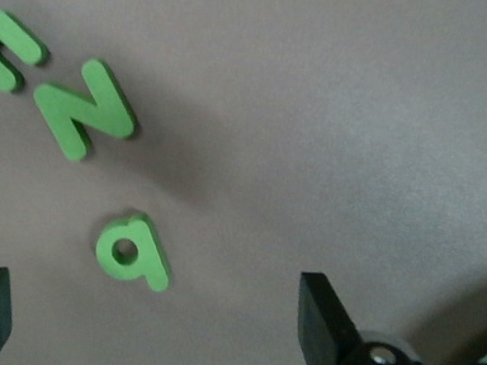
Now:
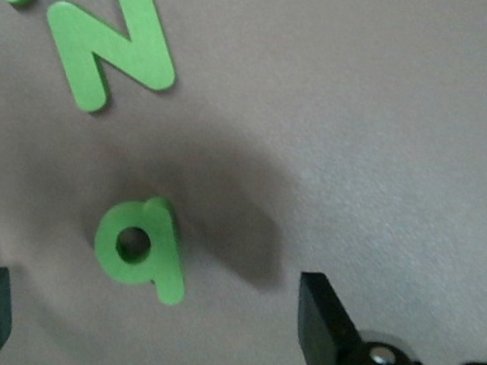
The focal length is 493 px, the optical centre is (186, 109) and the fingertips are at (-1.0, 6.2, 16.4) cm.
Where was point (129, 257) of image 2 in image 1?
[124, 260]
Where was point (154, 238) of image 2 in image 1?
[139, 244]
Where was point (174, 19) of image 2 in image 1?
[128, 84]
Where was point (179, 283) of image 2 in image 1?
[163, 274]
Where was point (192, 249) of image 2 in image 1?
[170, 247]
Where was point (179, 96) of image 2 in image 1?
[142, 139]
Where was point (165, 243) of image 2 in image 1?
[148, 246]
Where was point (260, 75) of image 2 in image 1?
[201, 114]
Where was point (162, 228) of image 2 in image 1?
[144, 236]
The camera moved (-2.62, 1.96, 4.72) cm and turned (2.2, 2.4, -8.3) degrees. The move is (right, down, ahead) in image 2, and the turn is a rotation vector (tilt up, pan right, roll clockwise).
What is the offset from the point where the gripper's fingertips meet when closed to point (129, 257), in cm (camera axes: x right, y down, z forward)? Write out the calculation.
Match in image 1: (124, 260)
Lens distortion: small
Without the rotation = (124, 260) rotated by (-2.2, -2.4, 8.3) degrees = (79, 270)
Parallax in x = 79 − 129 = -50 px
Pixels from centre = 79 − 186 = -107 px
Depth = (focal length × move right − pixels from centre × move ahead) ÷ parallax = (493 × (-2.62) − (-107) × 4.72) ÷ (-50) = (-1291.66 − (-505.04)) ÷ (-50) = -786.62 ÷ (-50) = 15.7 cm
Right of the camera = (x − centre x) × depth ÷ focal length = (129 − 186) × 15.7 ÷ 493 = -1.8 cm
Down from the camera = (y − centre y) × depth ÷ focal length = (257 − 109) × 15.7 ÷ 493 = 4.7 cm
From the fingertips = (right, down, depth) − fingertips = (-1.8, 4.7, 15.7) − (-1.0, 6.2, 16.4) = (-0.8, -1.5, -0.7) cm
Between the fingers? maybe
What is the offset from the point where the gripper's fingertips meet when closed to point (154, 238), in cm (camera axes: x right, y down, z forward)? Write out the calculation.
Match in image 1: (139, 244)
Lens distortion: small
Without the rotation = (139, 244) rotated by (-2.2, -2.4, 8.3) degrees = (97, 255)
Parallax in x = 97 − 154 = -57 px
Pixels from centre = 97 − 186 = -89 px
Depth = (focal length × move right − pixels from centre × move ahead) ÷ parallax = (493 × (-2.62) − (-89) × 4.72) ÷ (-57) = (-1291.66 − (-420.08)) ÷ (-57) = -871.58 ÷ (-57) = 15.3 cm
Right of the camera = (x − centre x) × depth ÷ focal length = (154 − 186) × 15.3 ÷ 493 = -1.0 cm
Down from the camera = (y − centre y) × depth ÷ focal length = (238 − 109) × 15.3 ÷ 493 = 4.0 cm
From the fingertips = (right, down, depth) − fingertips = (-1.0, 4.0, 15.3) − (-1.0, 6.2, 16.4) = (0.0, -2.2, -1.1) cm
Between the fingers? no
